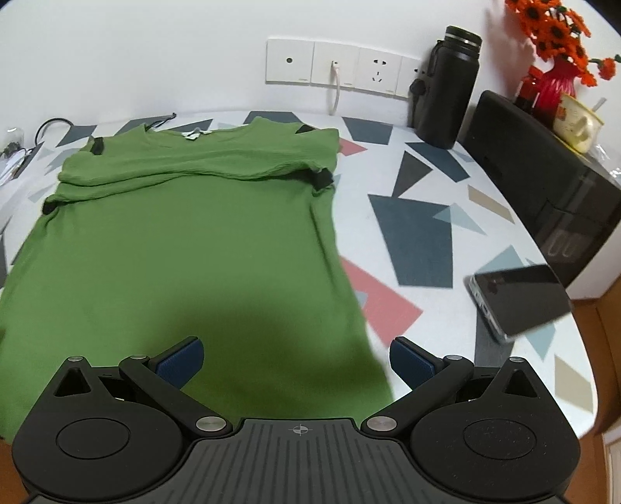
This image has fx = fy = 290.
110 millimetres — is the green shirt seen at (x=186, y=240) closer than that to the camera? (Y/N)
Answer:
N.
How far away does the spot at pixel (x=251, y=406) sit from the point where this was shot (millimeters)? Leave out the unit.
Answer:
172
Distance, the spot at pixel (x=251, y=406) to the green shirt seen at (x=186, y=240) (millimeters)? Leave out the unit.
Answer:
165
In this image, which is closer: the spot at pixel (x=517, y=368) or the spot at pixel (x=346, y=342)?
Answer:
spot at pixel (x=517, y=368)
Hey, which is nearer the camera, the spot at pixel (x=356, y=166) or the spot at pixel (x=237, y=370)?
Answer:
spot at pixel (x=237, y=370)
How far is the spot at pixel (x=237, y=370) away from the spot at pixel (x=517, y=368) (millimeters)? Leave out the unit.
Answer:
166
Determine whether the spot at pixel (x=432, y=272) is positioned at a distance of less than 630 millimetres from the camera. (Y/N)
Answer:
Y.
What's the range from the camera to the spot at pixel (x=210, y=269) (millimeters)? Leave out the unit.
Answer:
243
